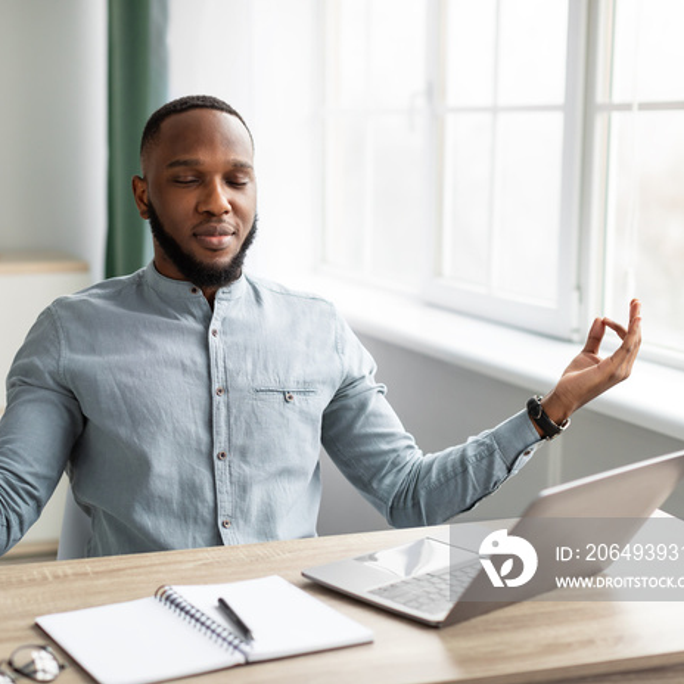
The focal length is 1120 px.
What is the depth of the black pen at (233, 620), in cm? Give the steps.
Edge pixels: (218, 598), (252, 640)
True size across the line of sight: about 6.0 cm
Apparent size = sqrt((252 - 218)^2 + (640 - 598)^2) = 54 px
Depth = focal length * true size / apparent size = 1120 * 6.0 / 54 = 124.4 cm
